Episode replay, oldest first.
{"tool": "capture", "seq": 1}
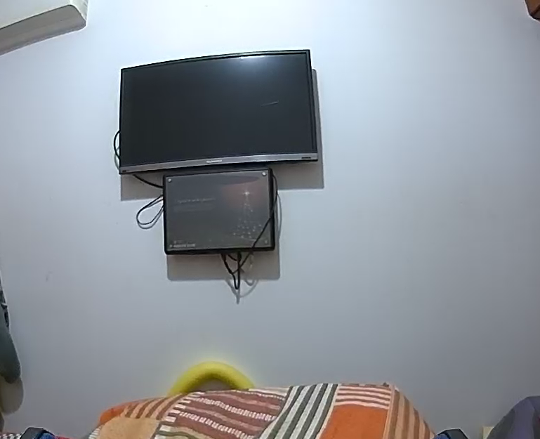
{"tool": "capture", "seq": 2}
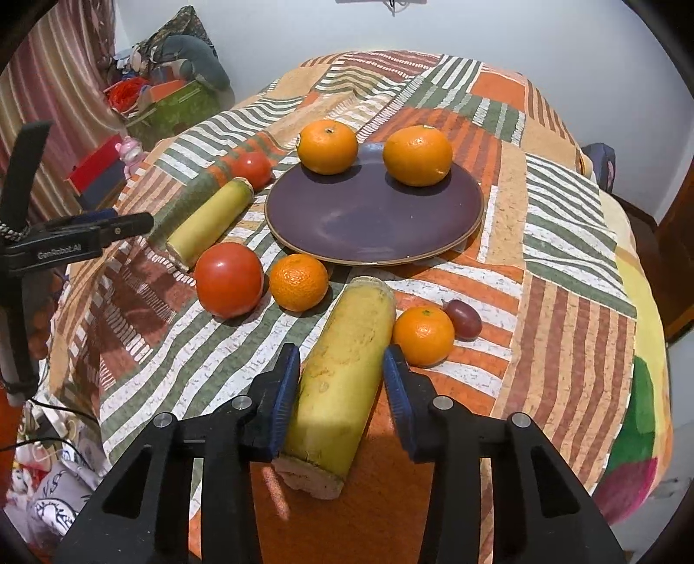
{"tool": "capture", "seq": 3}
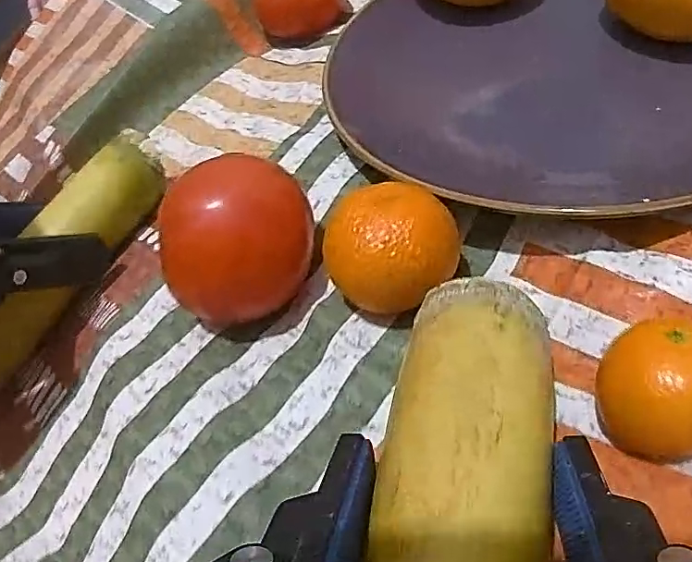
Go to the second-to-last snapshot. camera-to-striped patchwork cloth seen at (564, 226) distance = 0.18 metres
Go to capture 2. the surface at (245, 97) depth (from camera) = 1.25 metres
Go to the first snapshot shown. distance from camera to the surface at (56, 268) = 1.58 metres
